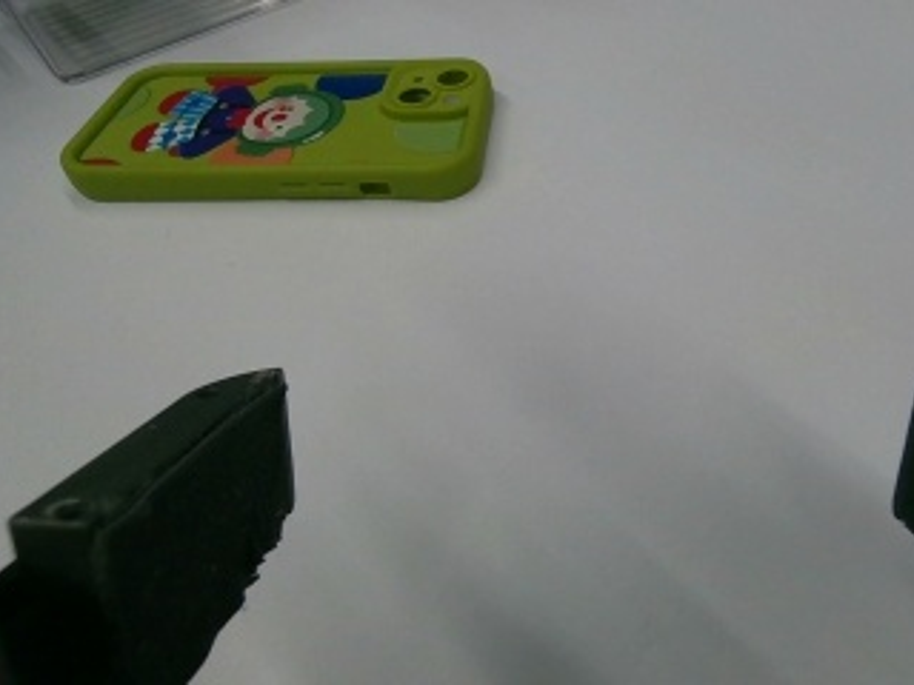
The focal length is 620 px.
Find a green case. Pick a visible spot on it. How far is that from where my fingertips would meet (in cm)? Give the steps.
Where the fingertips would meet: pixel (580, 378), depth ≈ 11.2 cm
Green case: pixel (307, 129), depth ≈ 23.0 cm
Forward = object depth - fingertip depth = 23.0 - 11.2 = 11.8 cm
Right of the fingertips ≈ -9.2 cm
Down from the fingertips ≈ -8.6 cm
Straight-line distance = √(forward² + right² + down²) = √(11.8² + (-9.2)² + (-8.6)²) = 17.3 cm
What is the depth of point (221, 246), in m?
0.21
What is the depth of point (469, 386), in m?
0.17
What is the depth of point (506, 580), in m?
0.14
